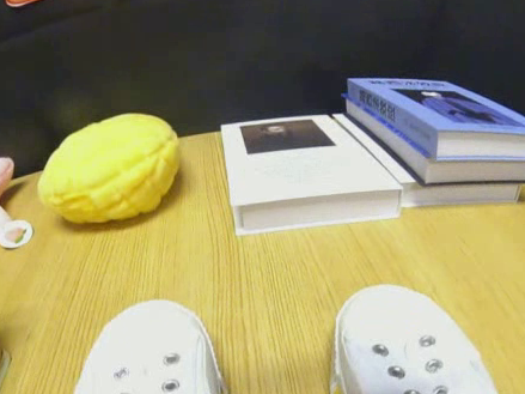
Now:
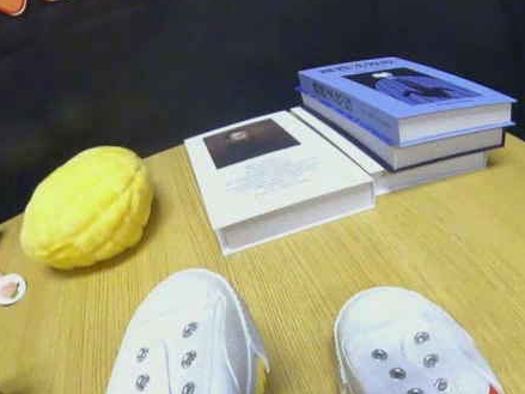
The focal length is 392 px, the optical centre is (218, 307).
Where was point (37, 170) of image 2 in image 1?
[70, 127]
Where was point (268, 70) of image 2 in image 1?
[318, 74]
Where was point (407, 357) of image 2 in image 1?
[409, 358]
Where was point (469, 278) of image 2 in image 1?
[481, 296]
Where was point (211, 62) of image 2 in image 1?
[267, 58]
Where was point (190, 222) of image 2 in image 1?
[211, 201]
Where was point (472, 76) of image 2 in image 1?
[520, 110]
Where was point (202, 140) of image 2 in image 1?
[239, 128]
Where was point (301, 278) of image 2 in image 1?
[311, 268]
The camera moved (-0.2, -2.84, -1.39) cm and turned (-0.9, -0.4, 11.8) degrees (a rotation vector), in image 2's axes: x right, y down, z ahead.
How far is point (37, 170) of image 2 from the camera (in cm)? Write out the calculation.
Same point in image 1: (70, 127)
Lens distortion: too large to triangulate
Depth ≈ 66.7 cm
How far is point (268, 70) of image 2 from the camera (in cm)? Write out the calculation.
Same point in image 1: (318, 74)
Lens distortion: too large to triangulate
Depth ≈ 57.7 cm
